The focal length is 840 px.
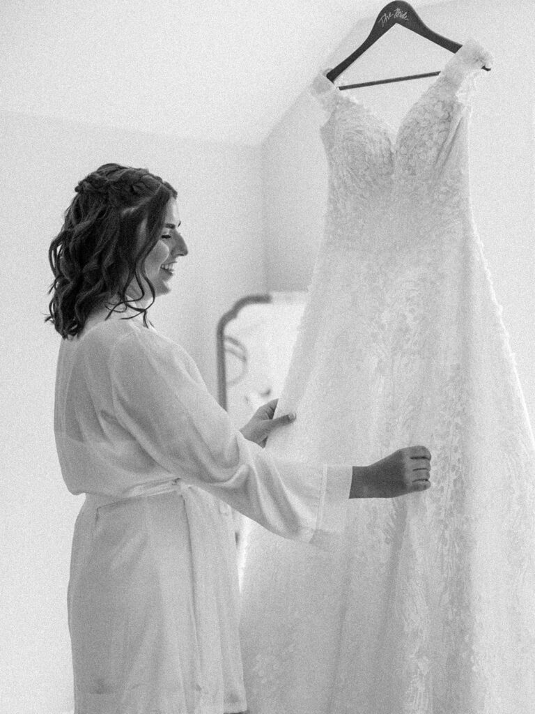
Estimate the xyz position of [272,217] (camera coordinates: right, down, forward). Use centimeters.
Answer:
(2, -56, 334)

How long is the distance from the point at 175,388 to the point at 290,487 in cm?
23

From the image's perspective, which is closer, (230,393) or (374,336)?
(374,336)

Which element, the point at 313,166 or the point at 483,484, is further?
the point at 313,166

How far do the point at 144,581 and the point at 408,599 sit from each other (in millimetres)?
418

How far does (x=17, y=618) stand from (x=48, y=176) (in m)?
1.29

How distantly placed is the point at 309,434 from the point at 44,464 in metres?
1.20

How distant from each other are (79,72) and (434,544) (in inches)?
68.7

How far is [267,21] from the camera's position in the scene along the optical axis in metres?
2.71

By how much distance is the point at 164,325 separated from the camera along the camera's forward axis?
9.68 feet

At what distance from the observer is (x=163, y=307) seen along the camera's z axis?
2.93 m

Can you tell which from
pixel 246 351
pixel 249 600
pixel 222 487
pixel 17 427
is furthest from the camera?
pixel 246 351

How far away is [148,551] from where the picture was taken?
1.33 metres

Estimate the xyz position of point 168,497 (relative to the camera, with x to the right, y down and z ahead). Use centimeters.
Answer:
(-16, 23, 138)

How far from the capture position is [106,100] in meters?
2.58

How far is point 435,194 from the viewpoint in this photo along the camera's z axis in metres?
1.47

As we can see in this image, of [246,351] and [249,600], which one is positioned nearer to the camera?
[249,600]

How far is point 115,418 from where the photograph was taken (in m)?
1.31

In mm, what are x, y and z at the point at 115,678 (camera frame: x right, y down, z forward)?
(-236, 502, 1309)

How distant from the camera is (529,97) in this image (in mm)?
2693

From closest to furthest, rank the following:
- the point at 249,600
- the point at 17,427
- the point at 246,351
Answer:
the point at 249,600 < the point at 17,427 < the point at 246,351

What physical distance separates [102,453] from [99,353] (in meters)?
0.16

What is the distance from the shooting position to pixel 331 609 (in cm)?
145
